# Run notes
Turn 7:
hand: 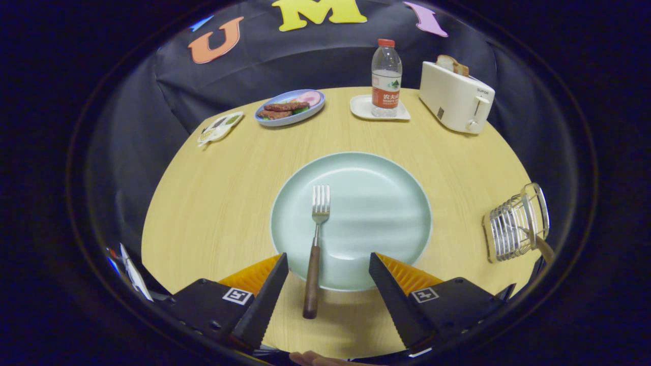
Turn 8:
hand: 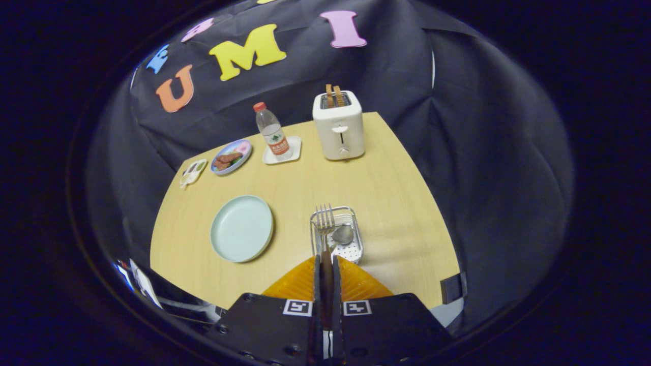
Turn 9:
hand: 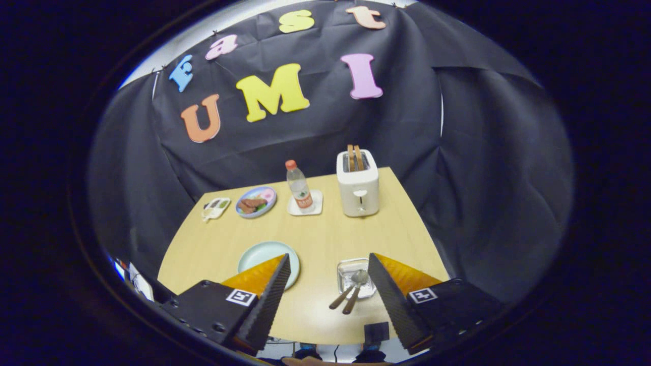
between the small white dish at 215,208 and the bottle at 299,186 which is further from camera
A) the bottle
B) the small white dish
B
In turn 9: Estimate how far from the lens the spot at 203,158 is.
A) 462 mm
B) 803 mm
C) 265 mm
B
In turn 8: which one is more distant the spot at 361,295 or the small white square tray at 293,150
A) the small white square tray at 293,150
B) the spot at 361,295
A
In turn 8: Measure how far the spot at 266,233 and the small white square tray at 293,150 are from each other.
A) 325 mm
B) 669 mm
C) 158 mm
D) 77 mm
A
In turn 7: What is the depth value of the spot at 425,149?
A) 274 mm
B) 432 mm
A
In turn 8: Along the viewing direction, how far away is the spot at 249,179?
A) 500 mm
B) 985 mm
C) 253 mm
A
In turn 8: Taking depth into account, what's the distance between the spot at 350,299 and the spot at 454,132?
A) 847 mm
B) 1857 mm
A
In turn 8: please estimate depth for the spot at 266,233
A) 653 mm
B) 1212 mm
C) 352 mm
C
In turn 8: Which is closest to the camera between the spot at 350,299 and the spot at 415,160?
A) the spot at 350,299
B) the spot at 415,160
A
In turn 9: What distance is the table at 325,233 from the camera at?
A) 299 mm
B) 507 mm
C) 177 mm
B
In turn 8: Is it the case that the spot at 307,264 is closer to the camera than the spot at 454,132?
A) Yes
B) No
A
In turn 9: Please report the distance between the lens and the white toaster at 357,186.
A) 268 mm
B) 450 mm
B
